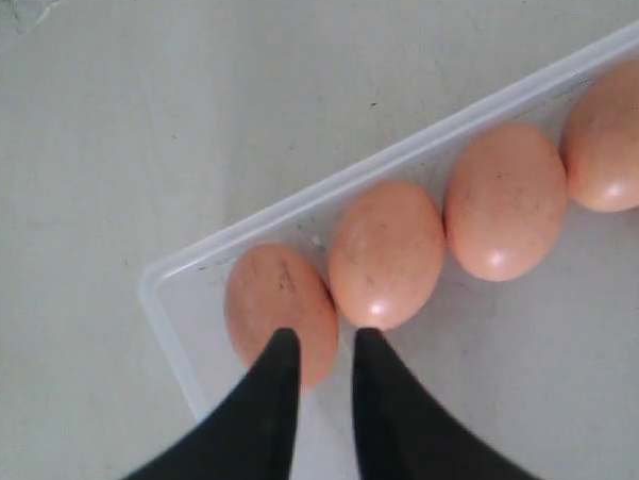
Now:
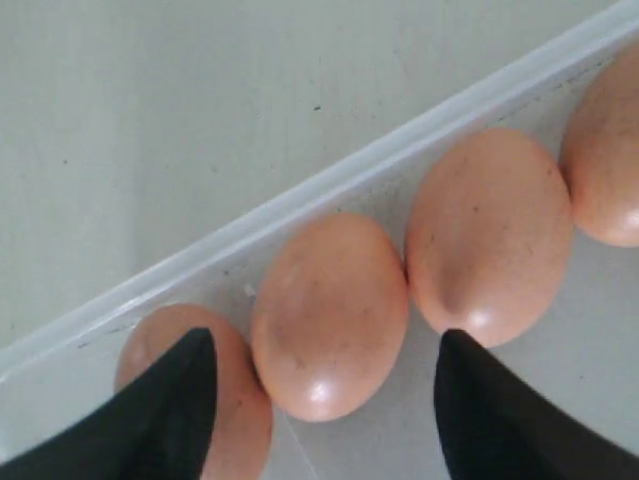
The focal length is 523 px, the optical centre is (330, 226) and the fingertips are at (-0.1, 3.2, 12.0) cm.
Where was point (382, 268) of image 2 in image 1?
[426, 219]
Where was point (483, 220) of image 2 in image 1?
[504, 185]
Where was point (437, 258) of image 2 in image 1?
[470, 210]
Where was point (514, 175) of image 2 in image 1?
[526, 155]
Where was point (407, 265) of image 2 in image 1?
[445, 217]
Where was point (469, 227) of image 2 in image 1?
[494, 189]
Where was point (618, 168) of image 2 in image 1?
[601, 154]
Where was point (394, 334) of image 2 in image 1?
[435, 267]
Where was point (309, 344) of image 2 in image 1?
[377, 268]
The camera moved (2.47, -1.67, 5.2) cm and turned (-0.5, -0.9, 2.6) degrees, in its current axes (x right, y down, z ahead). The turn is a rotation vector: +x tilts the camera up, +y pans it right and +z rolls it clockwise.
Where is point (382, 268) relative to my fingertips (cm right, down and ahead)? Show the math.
Same point in image 1: (426, 219)
Lens distortion: small
With the camera's turn undone = (426, 219) rotated by (0.5, 0.9, -2.6) degrees = (434, 210)
Disparity in y = 210 - 268 = -58 px
Pixels from centre = 210 - 226 = -16 px
Depth = (focal length × move down - pixels from centre × move ahead) / disparity = (523 × (-1.67) - (-16) × 5.2) / (-58) = (-873.41 - (-83.2)) / (-58) = -790.21 / (-58) = 13.6 cm
Right of the camera = (x - centre x) × depth / focal length = (382 - 330) × 13.6 / 523 = 1.4 cm
Down from the camera = (y - centre y) × depth / focal length = (268 - 226) × 13.6 / 523 = 1.1 cm
Offset = (right, down, depth) - fingertips = (1.4, 1.1, 13.6) - (-0.1, 3.2, 12.0) = (1.5, -2.1, 1.6) cm
Between the fingers? no
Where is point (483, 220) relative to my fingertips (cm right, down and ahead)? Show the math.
Same point in image 1: (504, 185)
Lens distortion: small
With the camera's turn undone = (504, 185) rotated by (0.5, 0.9, -2.6) degrees = (511, 172)
Disparity in y = 172 - 220 = -48 px
Pixels from centre = 172 - 226 = -54 px
Depth = (focal length × move down - pixels from centre × move ahead) / disparity = (523 × (-1.67) - (-54) × 5.2) / (-48) = (-873.41 - (-280.8)) / (-48) = -592.61 / (-48) = 12.3 cm
Right of the camera = (x - centre x) × depth / focal length = (483 - 330) × 12.3 / 523 = 3.6 cm
Down from the camera = (y - centre y) × depth / focal length = (220 - 226) × 12.3 / 523 = -0.1 cm
Offset = (right, down, depth) - fingertips = (3.6, -0.1, 12.3) - (-0.1, 3.2, 12.0) = (3.7, -3.3, 0.3) cm
Between the fingers? no
